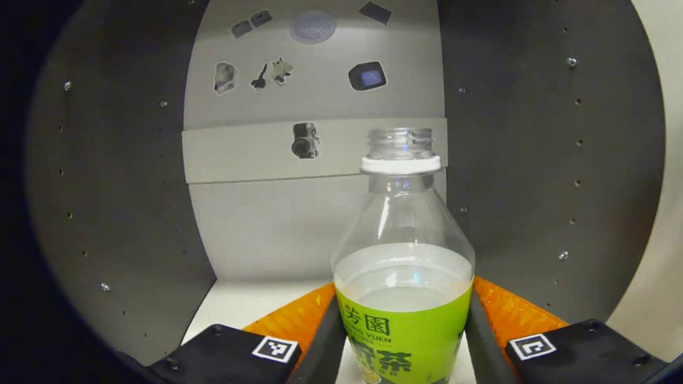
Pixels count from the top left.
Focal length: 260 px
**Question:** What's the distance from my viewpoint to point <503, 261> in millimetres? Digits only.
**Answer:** 205

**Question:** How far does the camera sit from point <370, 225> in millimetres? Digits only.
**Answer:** 102

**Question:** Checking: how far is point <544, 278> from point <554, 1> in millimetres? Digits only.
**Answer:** 257

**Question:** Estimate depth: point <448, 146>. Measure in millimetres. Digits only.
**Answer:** 285

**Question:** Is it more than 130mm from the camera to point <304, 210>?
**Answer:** Yes

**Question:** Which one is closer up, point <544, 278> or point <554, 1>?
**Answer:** point <554, 1>

